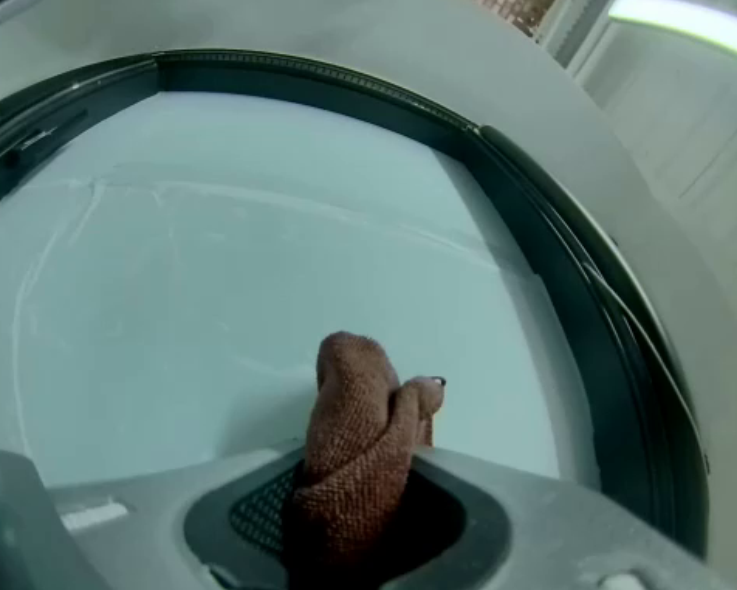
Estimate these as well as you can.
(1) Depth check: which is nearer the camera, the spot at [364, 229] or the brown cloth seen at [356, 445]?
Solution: I'd say the brown cloth seen at [356, 445].
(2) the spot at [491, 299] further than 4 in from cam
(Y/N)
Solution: Y
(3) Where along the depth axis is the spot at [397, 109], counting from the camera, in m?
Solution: The camera is 0.459 m from the spot at [397, 109].
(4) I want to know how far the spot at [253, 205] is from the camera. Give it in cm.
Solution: About 18.5 cm from the camera.
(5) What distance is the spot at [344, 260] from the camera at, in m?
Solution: The spot at [344, 260] sits about 0.182 m away.
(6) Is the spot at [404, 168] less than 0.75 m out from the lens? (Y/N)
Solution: Y
